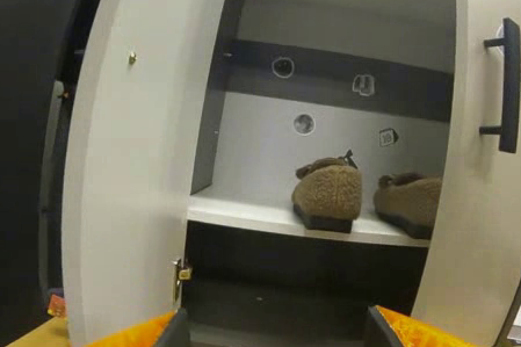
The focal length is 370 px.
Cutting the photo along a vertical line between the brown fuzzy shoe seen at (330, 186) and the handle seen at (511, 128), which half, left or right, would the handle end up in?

right

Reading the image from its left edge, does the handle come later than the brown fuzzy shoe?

yes

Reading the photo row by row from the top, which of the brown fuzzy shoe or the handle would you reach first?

the handle

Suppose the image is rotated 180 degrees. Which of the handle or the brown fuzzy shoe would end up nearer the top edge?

the brown fuzzy shoe

